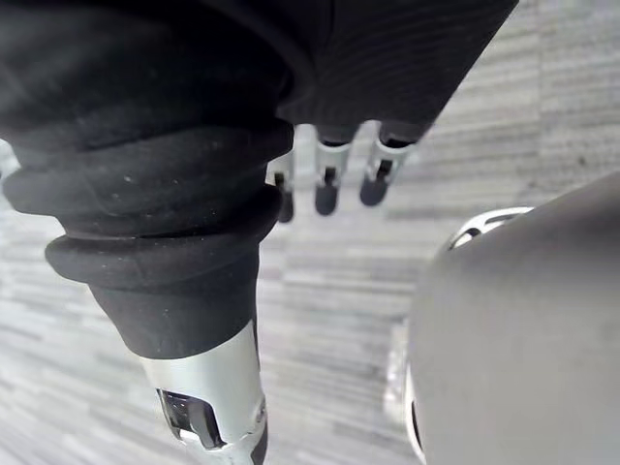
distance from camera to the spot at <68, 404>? 40.3 in
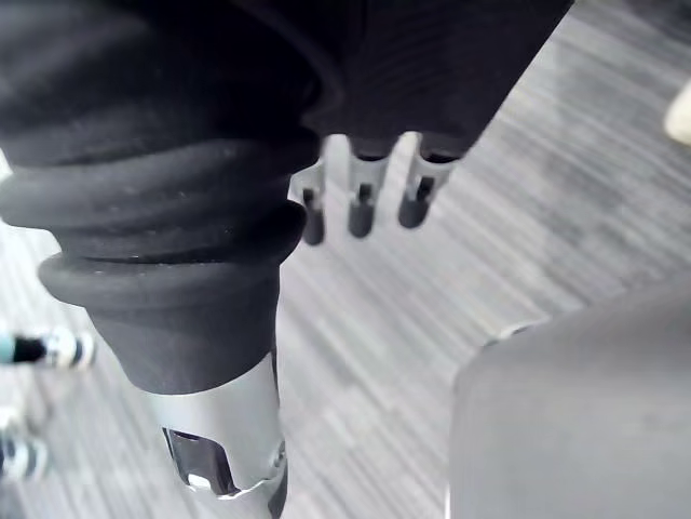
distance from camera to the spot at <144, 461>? 28.8 in
